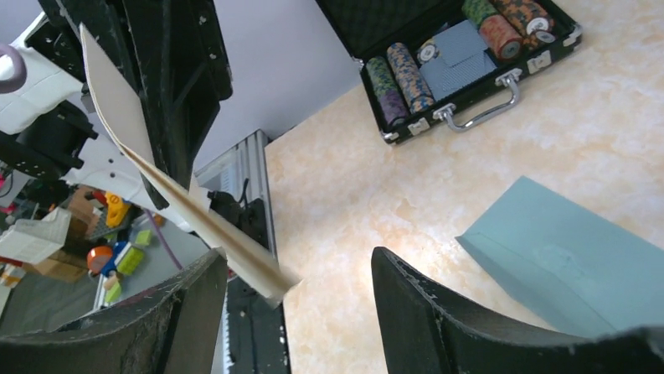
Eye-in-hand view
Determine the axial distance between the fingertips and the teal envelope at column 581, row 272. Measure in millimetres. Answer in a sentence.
Measured along the approach axis, the fingertips are short of the teal envelope at column 581, row 272 by 112 millimetres.

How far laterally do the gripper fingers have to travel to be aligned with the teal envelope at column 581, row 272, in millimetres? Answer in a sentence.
The arm's lateral step to align the jaws with the teal envelope at column 581, row 272 is 298 millimetres to the right.

